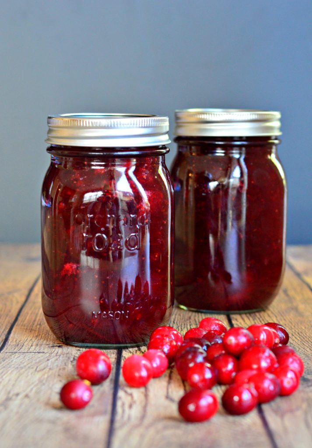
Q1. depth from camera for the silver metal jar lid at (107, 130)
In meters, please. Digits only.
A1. 0.486

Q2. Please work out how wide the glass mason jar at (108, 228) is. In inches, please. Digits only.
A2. 3.0

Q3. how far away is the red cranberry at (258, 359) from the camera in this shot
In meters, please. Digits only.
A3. 0.457

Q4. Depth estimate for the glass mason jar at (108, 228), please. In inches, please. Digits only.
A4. 19.4

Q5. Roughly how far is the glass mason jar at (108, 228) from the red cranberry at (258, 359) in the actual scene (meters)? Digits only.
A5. 0.112

